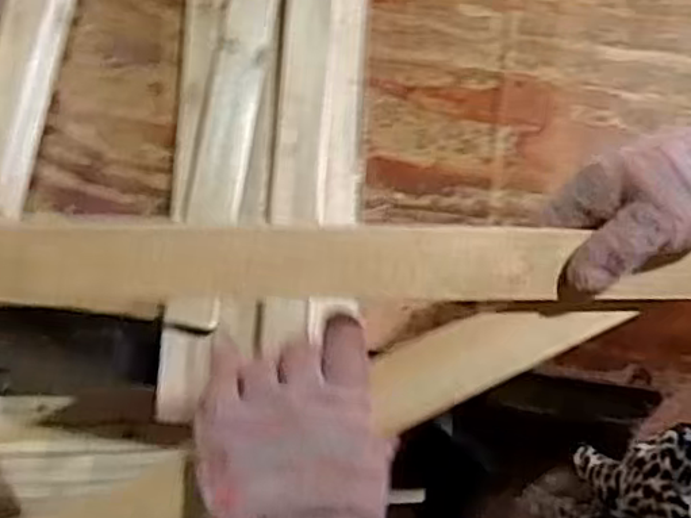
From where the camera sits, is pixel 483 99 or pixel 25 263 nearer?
pixel 25 263

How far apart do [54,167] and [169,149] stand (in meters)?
0.099

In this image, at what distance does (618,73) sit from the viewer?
688 mm

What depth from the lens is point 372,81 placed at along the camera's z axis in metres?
0.699

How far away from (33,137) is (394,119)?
1.022ft

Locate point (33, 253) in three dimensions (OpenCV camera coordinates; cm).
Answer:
(-14.9, -0.3, 39.3)

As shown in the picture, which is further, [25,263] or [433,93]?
[433,93]

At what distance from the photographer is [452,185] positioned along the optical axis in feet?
2.235

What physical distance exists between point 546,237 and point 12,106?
49.0cm

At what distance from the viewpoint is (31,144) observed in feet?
2.311

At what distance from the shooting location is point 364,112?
68.8 centimetres

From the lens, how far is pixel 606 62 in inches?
27.22

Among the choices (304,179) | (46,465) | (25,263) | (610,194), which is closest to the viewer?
(25,263)

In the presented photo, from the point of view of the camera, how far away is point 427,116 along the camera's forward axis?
0.694m

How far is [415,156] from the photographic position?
0.688m

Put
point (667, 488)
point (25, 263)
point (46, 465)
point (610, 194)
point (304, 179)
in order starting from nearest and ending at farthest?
point (667, 488) → point (25, 263) → point (610, 194) → point (304, 179) → point (46, 465)

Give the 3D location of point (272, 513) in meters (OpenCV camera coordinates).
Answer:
(-0.035, 0.124, 0.393)

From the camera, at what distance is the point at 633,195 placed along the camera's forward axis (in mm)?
427

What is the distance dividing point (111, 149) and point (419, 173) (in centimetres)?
27.0

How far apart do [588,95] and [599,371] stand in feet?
0.783

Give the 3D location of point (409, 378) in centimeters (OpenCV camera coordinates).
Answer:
(3.6, 6.6, 44.3)

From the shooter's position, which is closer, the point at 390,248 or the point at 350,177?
the point at 390,248

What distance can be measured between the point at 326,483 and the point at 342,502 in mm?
13
